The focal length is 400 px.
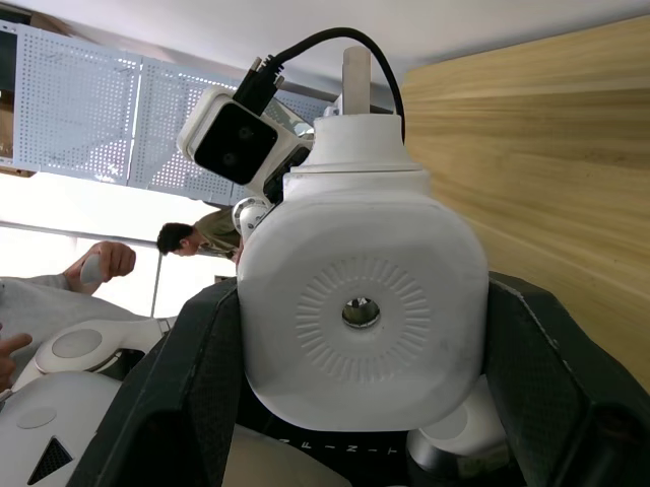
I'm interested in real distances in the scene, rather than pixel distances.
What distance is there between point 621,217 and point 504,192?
0.464 feet

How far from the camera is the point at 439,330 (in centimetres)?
8.7

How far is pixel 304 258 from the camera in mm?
82

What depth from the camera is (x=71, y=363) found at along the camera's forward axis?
30.4 cm

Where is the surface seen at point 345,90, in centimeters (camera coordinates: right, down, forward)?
(0.5, -4.1, 10.3)

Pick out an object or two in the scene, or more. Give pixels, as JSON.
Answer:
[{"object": "person", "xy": [194, 240]}]

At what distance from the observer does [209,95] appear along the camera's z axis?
0.22 meters

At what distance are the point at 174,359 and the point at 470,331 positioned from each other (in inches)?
2.41

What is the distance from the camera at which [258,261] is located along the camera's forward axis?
0.08m

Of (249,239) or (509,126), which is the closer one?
(249,239)

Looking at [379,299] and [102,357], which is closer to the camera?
[379,299]

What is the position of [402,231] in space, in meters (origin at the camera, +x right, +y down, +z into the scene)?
(0.016, -0.003, 0.081)

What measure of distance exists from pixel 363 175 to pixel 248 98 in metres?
0.15

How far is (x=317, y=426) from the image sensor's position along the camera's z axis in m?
0.09

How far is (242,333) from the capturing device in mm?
90

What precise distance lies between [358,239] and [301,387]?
37mm

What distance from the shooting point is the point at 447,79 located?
58.8 cm

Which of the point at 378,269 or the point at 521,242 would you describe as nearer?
the point at 378,269
